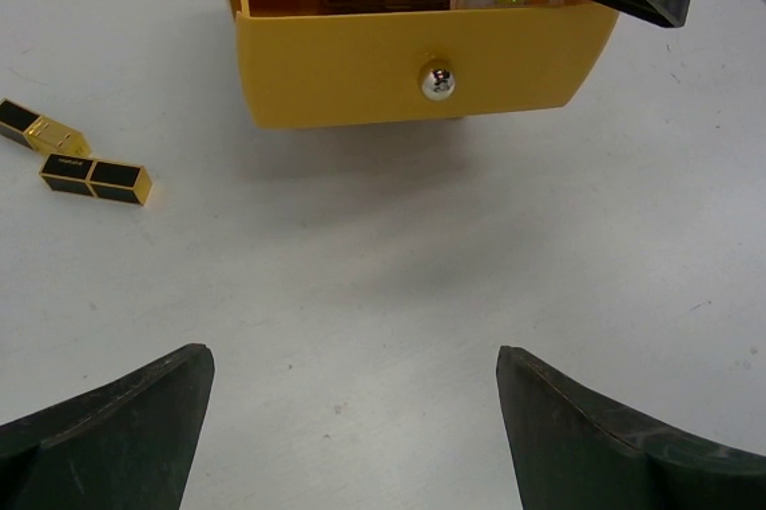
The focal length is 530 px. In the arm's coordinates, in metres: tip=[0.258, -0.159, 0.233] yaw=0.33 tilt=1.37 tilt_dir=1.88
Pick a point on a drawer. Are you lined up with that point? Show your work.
Drawer: at (314, 70)
Where the gripper would land, going straight down: (326, 477)
Offset right in the picture ≈ -0.020 m
Offset up in the picture ≈ 0.200 m
Picture right, in the arm's axes = (cos(yaw), sin(yaw)) = (cos(0.33), sin(0.33)) = (0.946, 0.324)
Picture up, in the arm's axes = (-sin(yaw), cos(yaw)) = (-0.324, 0.946)
Move = offset right * picture right + offset up * picture up = -0.020 * (0.946, 0.324) + 0.200 * (-0.324, 0.946) = (-0.084, 0.183) m
Target = tip + move = (0.258, -0.159) + (-0.084, 0.183) = (0.174, 0.024) m
Distance to move = sqrt((-0.084)^2 + 0.183^2) = 0.201 m
Lined up (within 0.02 m)? 0.201 >= 0.02, so no
